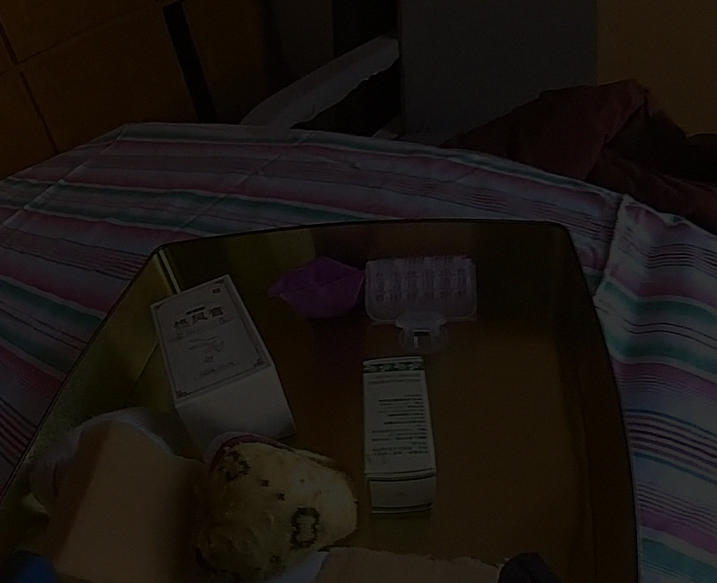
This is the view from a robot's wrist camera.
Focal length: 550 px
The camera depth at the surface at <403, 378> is 0.265 m.
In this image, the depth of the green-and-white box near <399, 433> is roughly 0.237 m.
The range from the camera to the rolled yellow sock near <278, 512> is 0.177 m.
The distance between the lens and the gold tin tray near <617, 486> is 0.196 m.
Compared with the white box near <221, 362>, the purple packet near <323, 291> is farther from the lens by 0.062 m.
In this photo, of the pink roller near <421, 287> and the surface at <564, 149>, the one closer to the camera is the pink roller near <421, 287>.
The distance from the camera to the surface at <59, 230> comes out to 0.560 m.
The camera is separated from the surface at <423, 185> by 0.481 m.
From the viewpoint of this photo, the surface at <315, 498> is 0.184 m away.
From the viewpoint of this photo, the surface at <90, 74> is 0.959 m away.
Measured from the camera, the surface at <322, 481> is 0.193 m away.
